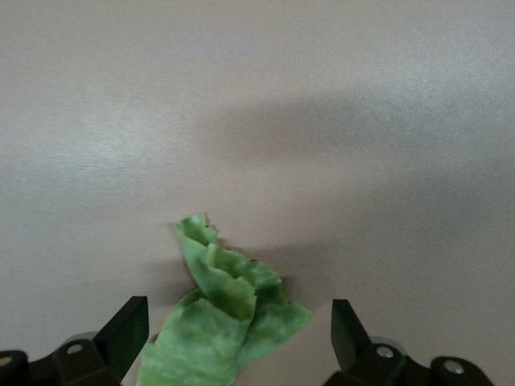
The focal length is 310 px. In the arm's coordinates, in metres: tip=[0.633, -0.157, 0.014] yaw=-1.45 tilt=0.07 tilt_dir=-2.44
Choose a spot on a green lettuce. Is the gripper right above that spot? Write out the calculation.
Green lettuce: at (225, 322)
Where the gripper would land: (240, 314)
Offset right in the picture: about -0.007 m
Offset up in the picture: about -0.002 m
Picture right, in the arm's axes = (cos(yaw), sin(yaw)) = (cos(-1.45), sin(-1.45)) = (0.121, -0.993)
Picture up, in the arm's axes = (-sin(yaw), cos(yaw)) = (0.993, 0.121)
Move = offset right * picture right + offset up * picture up = -0.007 * (0.121, -0.993) + (-0.002) * (0.993, 0.121) = (-0.003, 0.007) m
Target = tip + move = (0.633, -0.157) + (-0.003, 0.007) = (0.630, -0.150) m
Length of the move = sqrt((-0.003)^2 + 0.007^2) = 0.008 m
Lined up (within 0.02 m)? 0.008 < 0.02, so yes
